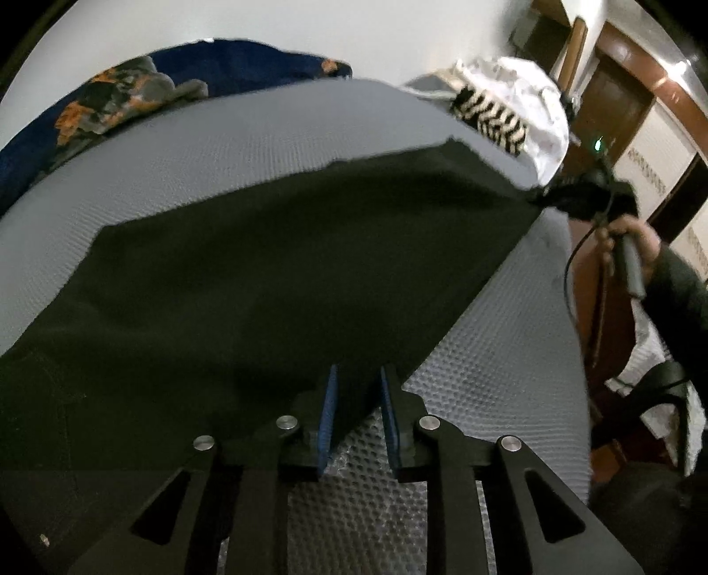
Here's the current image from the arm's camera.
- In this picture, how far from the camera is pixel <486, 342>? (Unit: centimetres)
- ~19.7 cm
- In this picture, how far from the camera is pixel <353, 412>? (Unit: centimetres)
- ~14.5 cm
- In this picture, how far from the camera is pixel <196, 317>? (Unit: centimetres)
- ~14.6 cm
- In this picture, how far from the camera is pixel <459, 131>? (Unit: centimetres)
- ~46.1 cm
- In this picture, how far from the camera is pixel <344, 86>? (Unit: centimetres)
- ~46.8 cm
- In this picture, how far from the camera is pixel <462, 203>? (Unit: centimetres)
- ~26.8 cm
